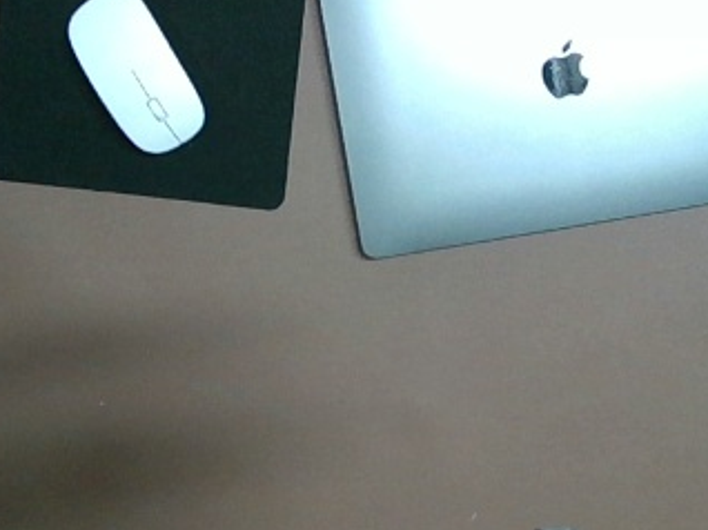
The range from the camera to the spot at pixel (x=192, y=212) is 0.597 m.
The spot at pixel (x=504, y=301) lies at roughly 0.609 m from the camera.
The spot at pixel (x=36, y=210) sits 0.596 m from the camera.
